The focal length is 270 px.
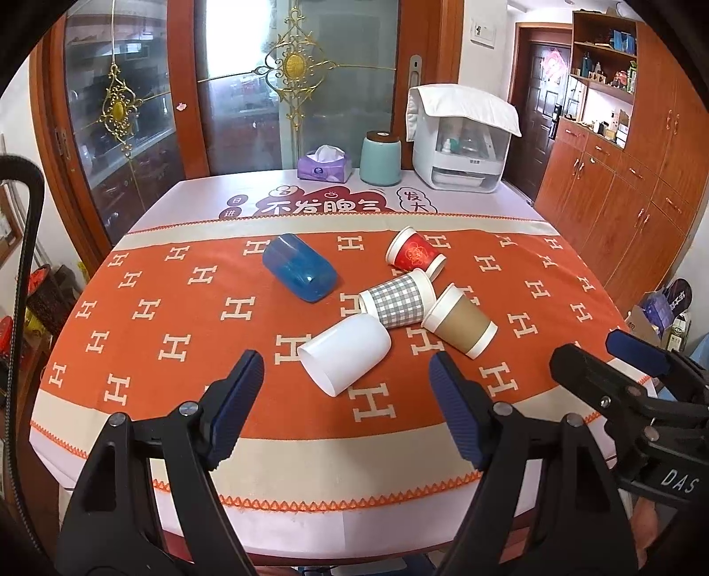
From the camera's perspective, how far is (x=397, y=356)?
13.22 inches

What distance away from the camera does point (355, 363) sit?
28.3 cm

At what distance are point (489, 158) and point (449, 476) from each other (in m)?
0.757

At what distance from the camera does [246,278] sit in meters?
0.431

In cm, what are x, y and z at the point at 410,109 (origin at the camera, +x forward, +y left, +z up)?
(67.9, -18.4, 50.1)

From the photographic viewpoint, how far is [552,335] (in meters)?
0.351

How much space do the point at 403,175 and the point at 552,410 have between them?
0.729 metres

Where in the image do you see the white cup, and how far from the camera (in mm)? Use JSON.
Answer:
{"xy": [344, 356], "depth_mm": 278}

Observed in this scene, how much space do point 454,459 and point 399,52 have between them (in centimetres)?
93.9

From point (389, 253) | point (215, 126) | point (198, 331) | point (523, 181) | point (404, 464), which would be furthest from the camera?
point (523, 181)

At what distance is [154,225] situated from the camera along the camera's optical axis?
558mm

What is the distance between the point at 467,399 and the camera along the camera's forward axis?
81 mm

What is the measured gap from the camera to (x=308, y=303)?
397 millimetres

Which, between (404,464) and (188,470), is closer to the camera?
(188,470)

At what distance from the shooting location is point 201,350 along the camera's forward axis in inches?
12.74

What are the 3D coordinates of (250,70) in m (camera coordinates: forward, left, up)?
(0.591, 0.289, 0.614)

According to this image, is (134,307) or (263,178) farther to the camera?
(263,178)

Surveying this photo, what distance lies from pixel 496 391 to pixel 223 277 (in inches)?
17.71

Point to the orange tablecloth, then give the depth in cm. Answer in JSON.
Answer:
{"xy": [134, 319], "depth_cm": 34.8}
